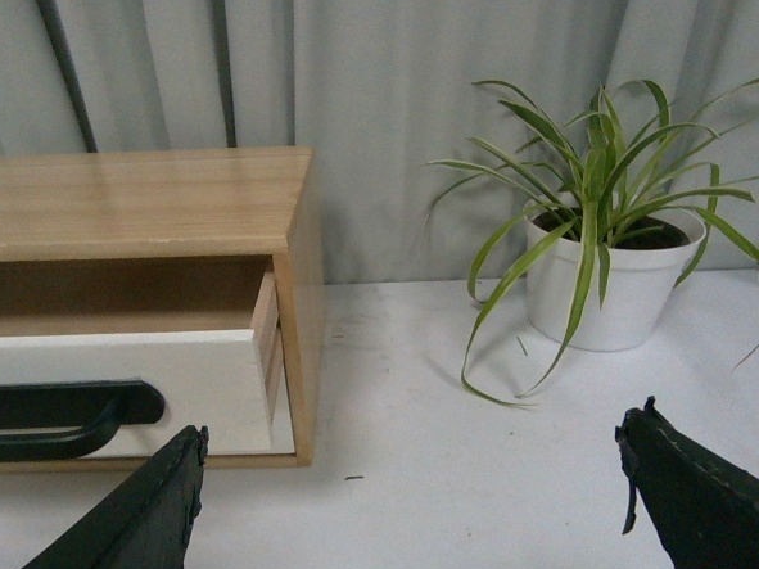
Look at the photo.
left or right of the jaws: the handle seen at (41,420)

Left.

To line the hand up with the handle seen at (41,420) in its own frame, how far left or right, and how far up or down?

174 millimeters to the left and 118 millimeters down.

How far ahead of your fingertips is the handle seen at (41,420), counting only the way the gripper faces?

131 millimeters.

